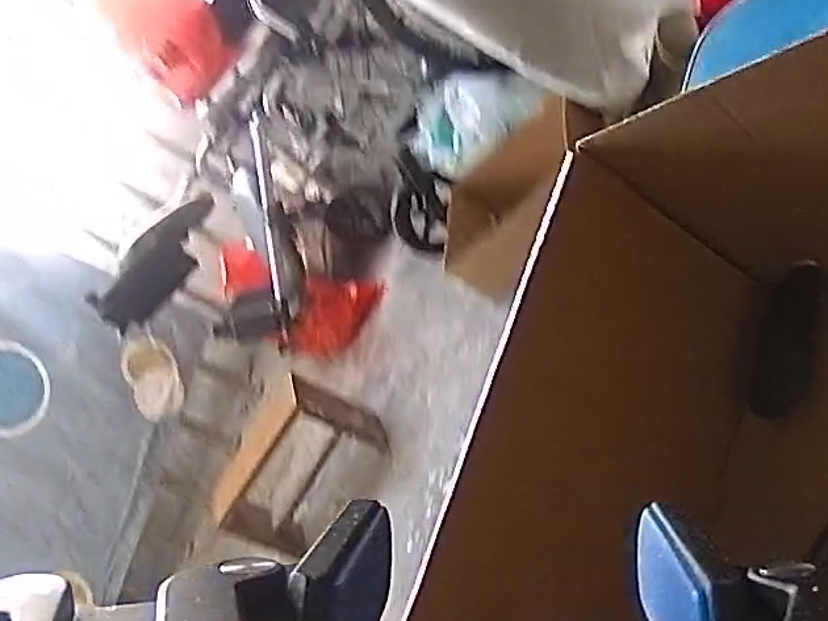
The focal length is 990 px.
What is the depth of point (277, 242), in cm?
175.9
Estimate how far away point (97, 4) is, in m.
2.146
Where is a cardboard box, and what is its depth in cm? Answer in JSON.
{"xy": [483, 247], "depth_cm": 162.8}
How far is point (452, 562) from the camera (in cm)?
32.5
